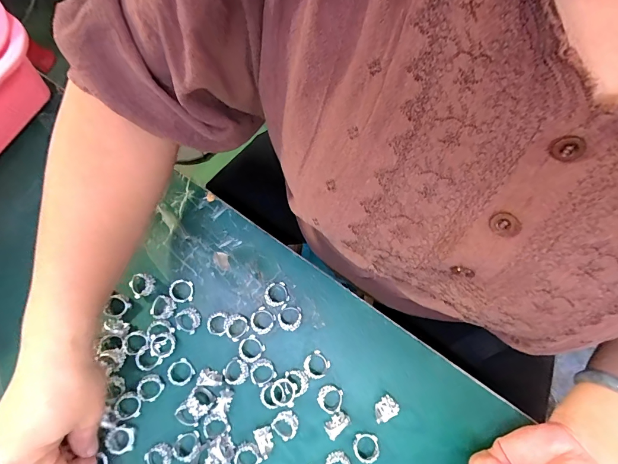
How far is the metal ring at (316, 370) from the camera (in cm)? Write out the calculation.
Opposite edges: (306, 375), (325, 357)
Real size ≈ 2.4 cm
Size in pixels = √((325 - 306)² + (375 - 357)²) = 26 px
Focal length ≈ 350 px
Depth = focal length · real size / size in pixels = 350 · 2.4 / 26 = 32.3 cm
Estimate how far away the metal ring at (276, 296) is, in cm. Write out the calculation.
Opposite edges: (263, 296), (289, 296)
Real size ≈ 2.4 cm
Size in pixels = 289 - 263 = 26 px
Depth = focal length · real size / size in pixels = 350 · 2.4 / 26 = 32.3 cm
